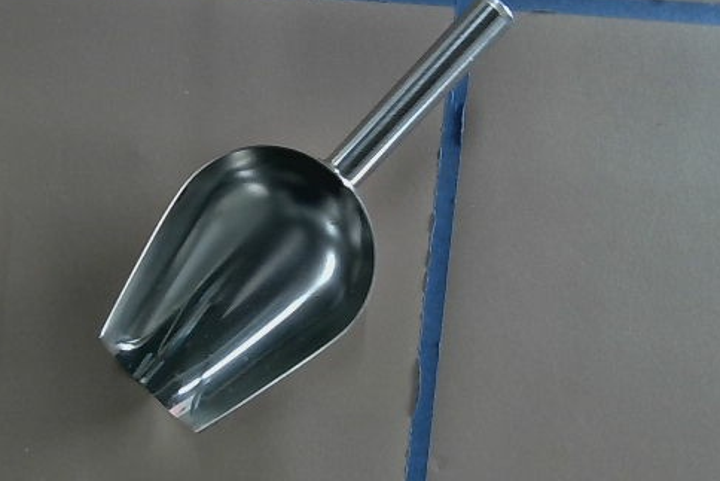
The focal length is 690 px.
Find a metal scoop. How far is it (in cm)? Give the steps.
Position in the image: (250, 277)
Endpoints: (140, 382), (509, 12)
Apparent span = sqrt((509 - 140)**2 + (382 - 12)**2) = 523 px
Real span ~ 24.2 cm
Distance from the camera = focal length * real span / apparent span = 690 * 24.2 / 523 = 31.9 cm
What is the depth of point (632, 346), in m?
0.345
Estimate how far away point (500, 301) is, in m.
0.350
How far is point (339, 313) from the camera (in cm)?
32.5
